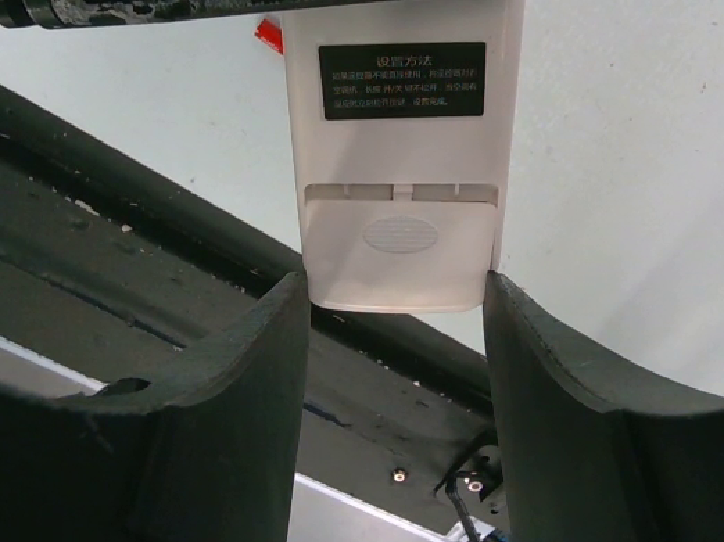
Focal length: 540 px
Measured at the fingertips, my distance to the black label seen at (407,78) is 2 in.
